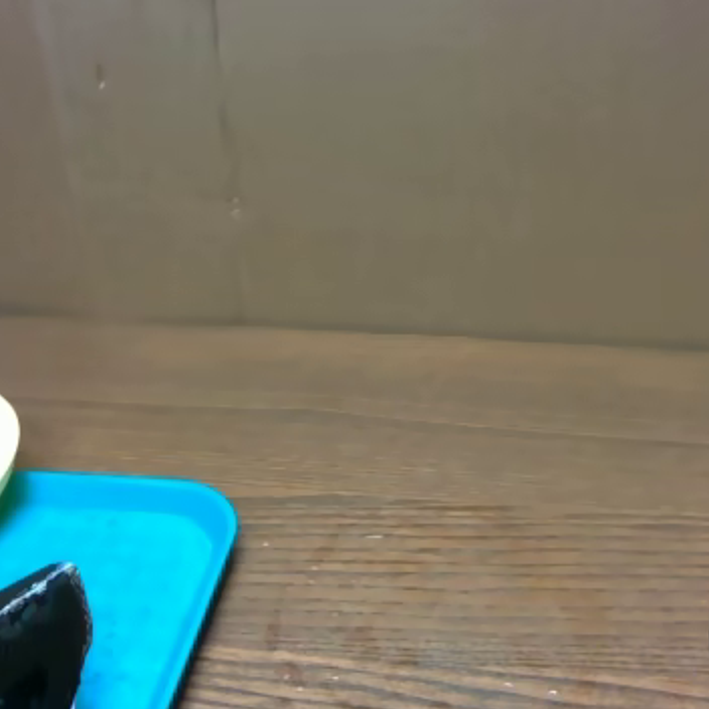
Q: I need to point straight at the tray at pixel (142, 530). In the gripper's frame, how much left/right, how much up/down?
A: Move 0.145m to the left and 0.169m down.
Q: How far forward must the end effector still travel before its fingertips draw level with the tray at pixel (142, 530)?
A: Roughly 0.221m.
